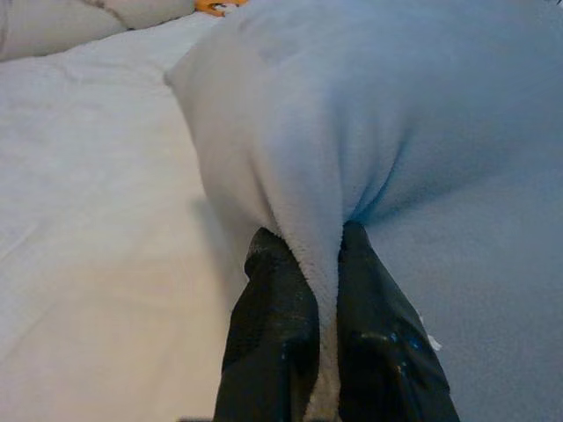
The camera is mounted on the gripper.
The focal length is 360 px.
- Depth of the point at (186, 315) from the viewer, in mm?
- 302 millimeters
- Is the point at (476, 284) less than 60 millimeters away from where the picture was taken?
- no
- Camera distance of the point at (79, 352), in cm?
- 28.1 centimeters
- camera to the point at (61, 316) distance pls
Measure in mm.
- 306 millimeters
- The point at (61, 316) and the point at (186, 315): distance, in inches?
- 4.3 inches
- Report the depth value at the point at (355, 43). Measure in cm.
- 11.3 centimeters
